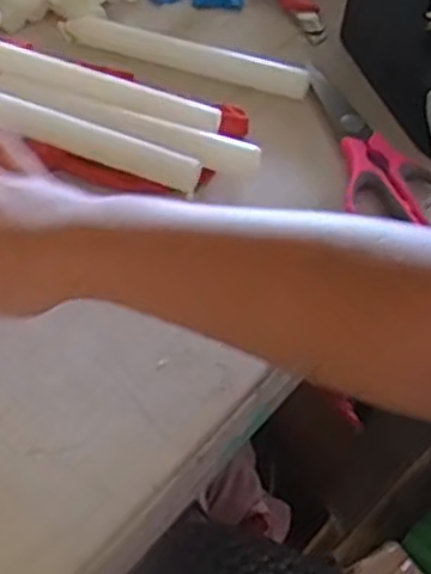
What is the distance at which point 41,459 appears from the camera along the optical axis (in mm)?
427

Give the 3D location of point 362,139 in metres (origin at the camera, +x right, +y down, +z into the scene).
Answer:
(0.106, -0.106, 0.576)

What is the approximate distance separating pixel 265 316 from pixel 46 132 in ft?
0.784

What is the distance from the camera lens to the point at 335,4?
0.688 metres

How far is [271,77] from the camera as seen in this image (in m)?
0.615

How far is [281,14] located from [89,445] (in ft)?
1.408

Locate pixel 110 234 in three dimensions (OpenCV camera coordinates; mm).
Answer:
(-50, -26, 406)

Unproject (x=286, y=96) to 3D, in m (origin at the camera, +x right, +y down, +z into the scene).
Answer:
(0.055, -0.147, 0.617)

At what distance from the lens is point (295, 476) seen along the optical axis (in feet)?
3.276

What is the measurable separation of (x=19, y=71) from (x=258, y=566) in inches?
14.70

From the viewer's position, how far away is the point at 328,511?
99.6 cm

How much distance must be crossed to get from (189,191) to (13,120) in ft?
0.432

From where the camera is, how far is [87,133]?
1.795 ft

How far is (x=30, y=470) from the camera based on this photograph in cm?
42.3

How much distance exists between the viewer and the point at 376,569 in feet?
3.076

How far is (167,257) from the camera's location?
1.321 ft
